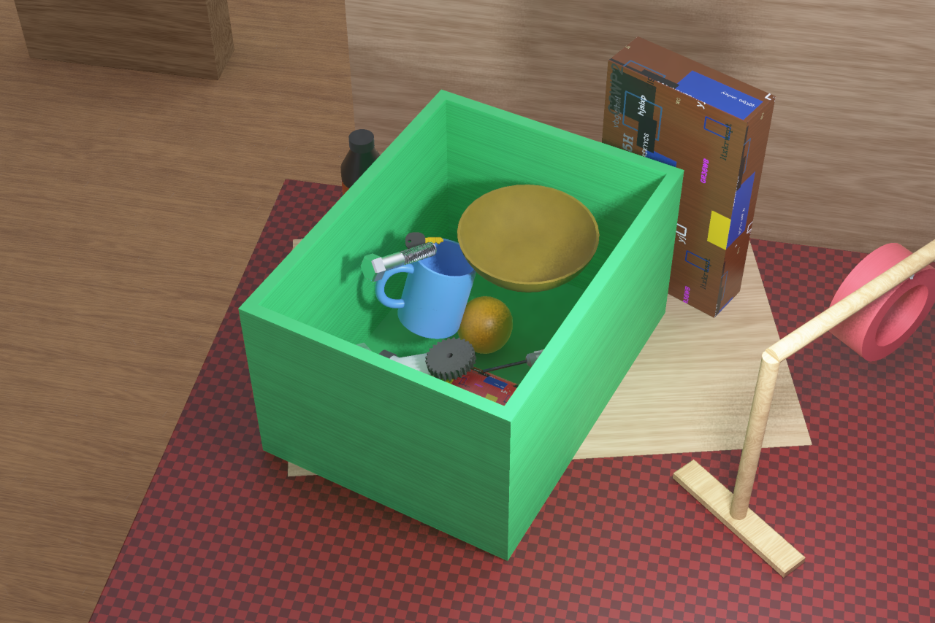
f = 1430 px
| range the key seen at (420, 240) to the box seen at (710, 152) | 0.33 metres |
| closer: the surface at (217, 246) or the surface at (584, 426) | the surface at (584, 426) |
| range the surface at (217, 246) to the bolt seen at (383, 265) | 1.42 metres |
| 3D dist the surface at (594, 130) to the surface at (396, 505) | 0.87 metres |
